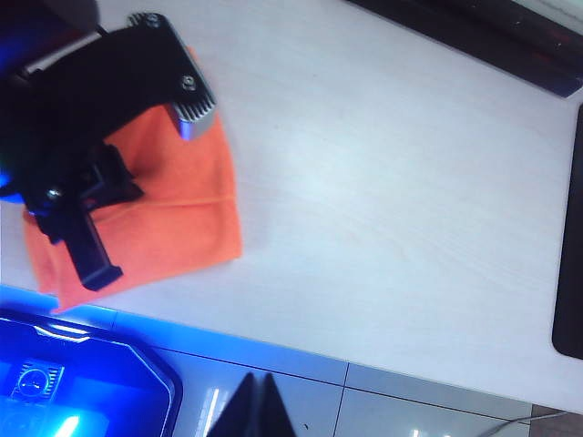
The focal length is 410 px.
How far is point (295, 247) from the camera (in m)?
0.353
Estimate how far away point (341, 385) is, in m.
1.120
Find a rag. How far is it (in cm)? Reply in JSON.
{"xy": [182, 218], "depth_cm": 32.7}
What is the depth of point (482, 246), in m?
0.400
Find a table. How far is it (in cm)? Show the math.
Position in the image: (383, 182)
Endpoints: (308, 350), (383, 20)
Span in the image = √((383 − 308)² + (350 − 20)²) = 338 px
True span ≈ 31.6 cm
Depth = focal length × true span / span in the image = 410 × 31.6 / 338 = 38.3 cm
